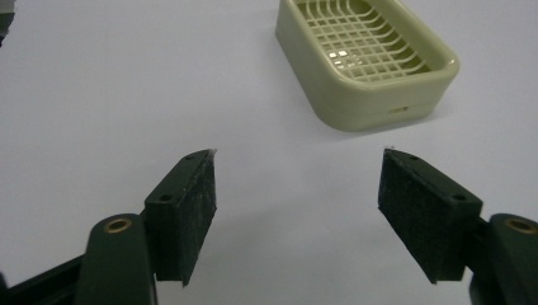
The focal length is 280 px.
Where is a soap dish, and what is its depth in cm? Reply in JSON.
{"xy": [376, 66], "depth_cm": 18.1}
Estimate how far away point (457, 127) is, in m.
0.18
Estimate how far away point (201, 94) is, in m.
0.18
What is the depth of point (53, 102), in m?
0.17
